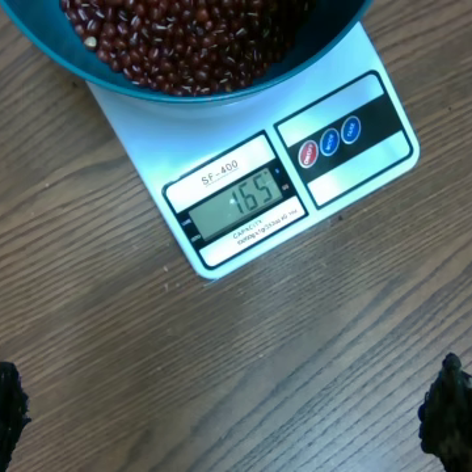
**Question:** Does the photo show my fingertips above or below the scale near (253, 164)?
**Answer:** Below

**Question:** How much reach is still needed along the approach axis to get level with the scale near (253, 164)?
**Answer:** 16.4 centimeters

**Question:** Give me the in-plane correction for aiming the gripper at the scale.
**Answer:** Right: 1.2 centimeters, up: 0.3 centimeters

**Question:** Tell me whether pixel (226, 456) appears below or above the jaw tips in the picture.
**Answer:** Below

